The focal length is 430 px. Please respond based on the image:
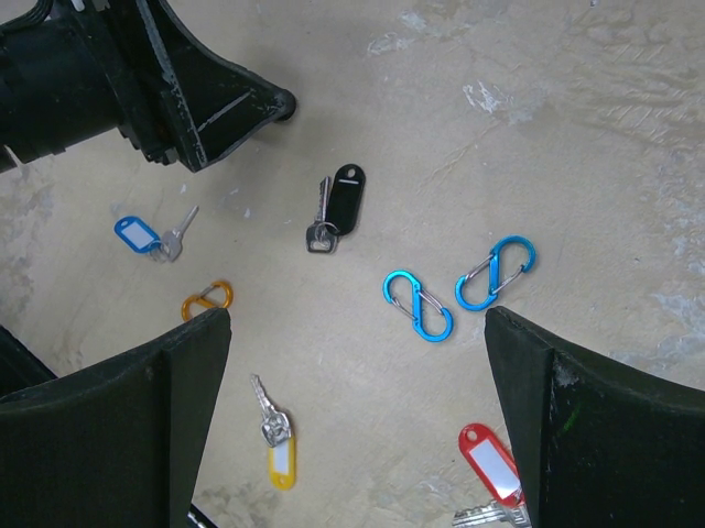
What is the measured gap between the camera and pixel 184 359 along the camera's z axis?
0.365 ft

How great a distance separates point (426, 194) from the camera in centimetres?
26.7

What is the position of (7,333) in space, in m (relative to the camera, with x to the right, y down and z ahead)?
(-0.379, 0.069, 0.459)

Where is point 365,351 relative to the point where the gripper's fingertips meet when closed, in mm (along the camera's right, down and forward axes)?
(5, 37, 132)

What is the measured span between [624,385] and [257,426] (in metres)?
0.28

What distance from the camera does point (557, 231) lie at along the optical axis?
0.771 ft

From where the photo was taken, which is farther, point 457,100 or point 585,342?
point 457,100

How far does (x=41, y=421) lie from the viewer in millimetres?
62

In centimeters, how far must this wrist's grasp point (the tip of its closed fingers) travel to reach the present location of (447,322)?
11.8

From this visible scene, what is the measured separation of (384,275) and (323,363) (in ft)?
0.25

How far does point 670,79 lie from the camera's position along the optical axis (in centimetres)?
21.5

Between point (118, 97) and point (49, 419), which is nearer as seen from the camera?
point (49, 419)

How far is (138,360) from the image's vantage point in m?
0.10

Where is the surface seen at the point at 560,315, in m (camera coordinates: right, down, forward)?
(0.109, 0.025, 0.233)

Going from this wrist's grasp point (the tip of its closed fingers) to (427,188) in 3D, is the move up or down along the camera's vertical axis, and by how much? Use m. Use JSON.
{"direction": "up", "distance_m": 0.066}

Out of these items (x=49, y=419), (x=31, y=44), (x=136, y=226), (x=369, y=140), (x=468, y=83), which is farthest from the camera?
(x=136, y=226)

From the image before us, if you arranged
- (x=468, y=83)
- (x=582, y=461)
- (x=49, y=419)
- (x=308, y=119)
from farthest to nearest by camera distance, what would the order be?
(x=308, y=119) → (x=468, y=83) → (x=582, y=461) → (x=49, y=419)

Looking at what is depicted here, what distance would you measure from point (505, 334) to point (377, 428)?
170mm

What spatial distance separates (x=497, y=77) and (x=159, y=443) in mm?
250

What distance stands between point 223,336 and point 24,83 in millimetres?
165

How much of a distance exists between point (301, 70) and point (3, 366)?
421 millimetres

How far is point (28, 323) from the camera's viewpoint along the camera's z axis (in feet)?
1.46

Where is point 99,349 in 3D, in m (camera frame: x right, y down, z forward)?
(-0.240, 0.073, 0.395)

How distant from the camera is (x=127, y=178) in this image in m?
0.39

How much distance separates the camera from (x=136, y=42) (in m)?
0.21

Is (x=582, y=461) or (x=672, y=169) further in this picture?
(x=672, y=169)

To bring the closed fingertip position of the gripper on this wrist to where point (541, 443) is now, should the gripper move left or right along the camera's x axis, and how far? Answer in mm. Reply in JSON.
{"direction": "right", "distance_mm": 46}
